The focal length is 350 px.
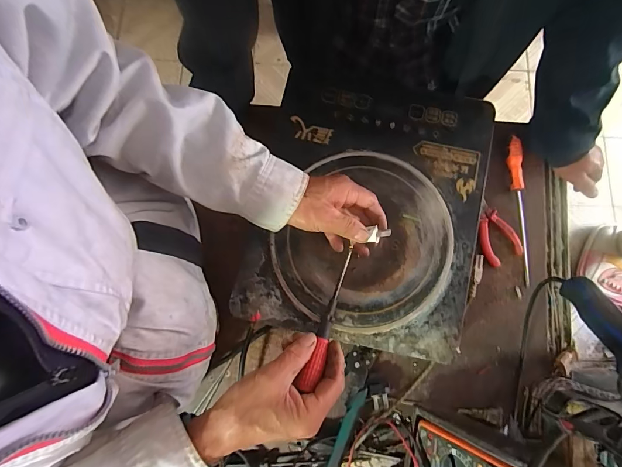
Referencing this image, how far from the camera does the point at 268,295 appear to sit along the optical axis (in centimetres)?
49.2

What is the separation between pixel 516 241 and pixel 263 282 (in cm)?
39.5

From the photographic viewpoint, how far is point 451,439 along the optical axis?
1.426ft

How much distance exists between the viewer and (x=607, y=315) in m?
0.353

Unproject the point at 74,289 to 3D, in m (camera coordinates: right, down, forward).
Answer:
(-0.151, 0.037, 0.248)

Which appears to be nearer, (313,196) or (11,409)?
(11,409)

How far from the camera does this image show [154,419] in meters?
0.332

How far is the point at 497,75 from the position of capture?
1.719ft

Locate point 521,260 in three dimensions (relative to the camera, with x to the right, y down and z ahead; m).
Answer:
(0.339, 0.044, 0.535)

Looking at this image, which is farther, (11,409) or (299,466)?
(299,466)

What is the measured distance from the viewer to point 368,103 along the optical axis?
1.712 ft

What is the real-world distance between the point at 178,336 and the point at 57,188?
20.9cm

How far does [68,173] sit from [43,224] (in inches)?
1.70

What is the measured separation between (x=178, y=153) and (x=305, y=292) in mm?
235

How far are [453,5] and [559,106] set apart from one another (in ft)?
0.698

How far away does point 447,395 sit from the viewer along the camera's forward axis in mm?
525

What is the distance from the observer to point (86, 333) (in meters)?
0.245

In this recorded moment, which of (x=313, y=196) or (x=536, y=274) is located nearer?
(x=313, y=196)

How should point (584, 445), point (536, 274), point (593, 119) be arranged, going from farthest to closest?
point (536, 274), point (593, 119), point (584, 445)

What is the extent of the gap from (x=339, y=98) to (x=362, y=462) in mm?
535

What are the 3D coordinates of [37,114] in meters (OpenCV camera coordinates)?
(-0.168, -0.074, 0.241)

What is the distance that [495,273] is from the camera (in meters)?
0.536

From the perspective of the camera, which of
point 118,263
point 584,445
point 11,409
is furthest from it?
point 584,445
